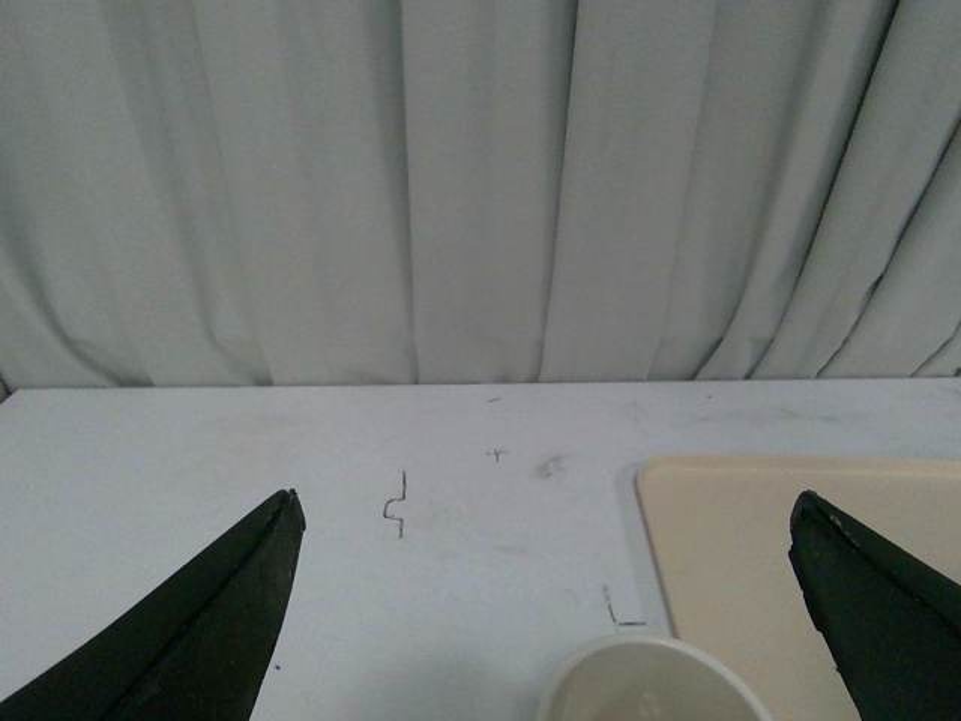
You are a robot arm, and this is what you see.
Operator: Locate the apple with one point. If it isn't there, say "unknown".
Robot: unknown
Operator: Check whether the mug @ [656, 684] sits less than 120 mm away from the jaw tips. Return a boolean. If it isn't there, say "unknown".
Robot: False
